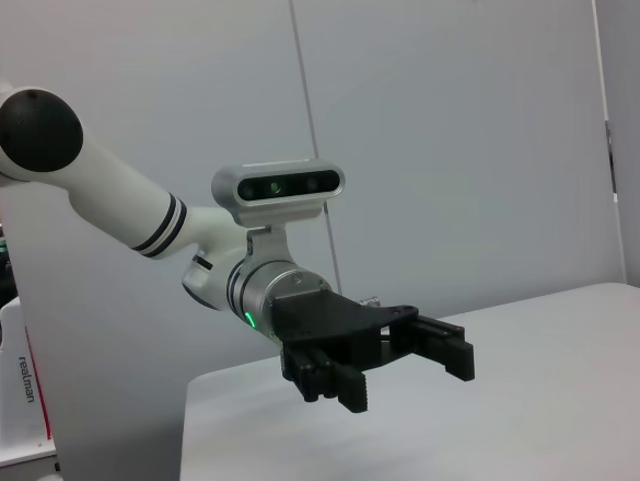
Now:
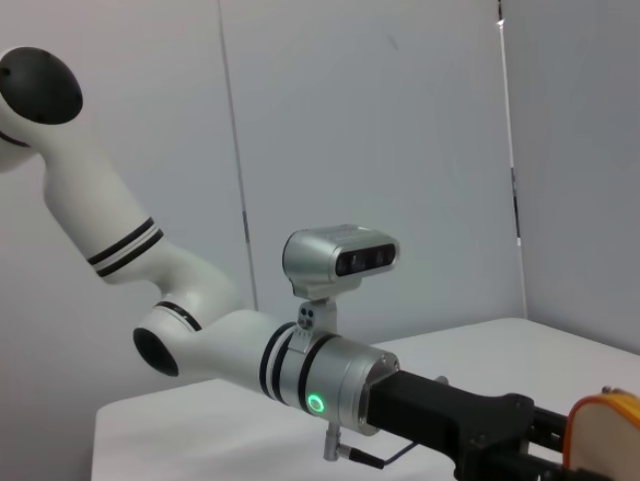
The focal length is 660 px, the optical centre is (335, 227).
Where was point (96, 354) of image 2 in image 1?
[185, 327]
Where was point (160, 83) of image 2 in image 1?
[231, 56]
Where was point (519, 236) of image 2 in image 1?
[615, 191]
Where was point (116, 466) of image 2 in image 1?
[207, 438]
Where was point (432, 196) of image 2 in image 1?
[517, 156]
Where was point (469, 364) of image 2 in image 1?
[563, 332]
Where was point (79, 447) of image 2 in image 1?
[174, 417]
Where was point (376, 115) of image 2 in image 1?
[454, 73]
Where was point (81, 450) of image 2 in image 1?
[176, 420]
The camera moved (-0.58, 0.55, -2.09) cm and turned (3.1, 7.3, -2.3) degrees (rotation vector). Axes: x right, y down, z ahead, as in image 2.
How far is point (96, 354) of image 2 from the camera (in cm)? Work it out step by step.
In image 1: (185, 327)
Lens distortion: small
With the camera's turn undone = (185, 327) rotated by (-3.1, -7.3, 2.3) degrees = (87, 360)
Disparity in x = 87 - 96 = -9 px, too small to triangulate
Estimated depth ≈ 82.5 cm
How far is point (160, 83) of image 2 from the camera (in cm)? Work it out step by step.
In image 1: (231, 56)
Lens distortion: small
With the camera's turn undone = (231, 56) rotated by (-3.1, -7.3, 2.3) degrees = (151, 84)
Disparity in x = 151 - 160 = -9 px, too small to triangulate
Estimated depth ≈ 82.7 cm
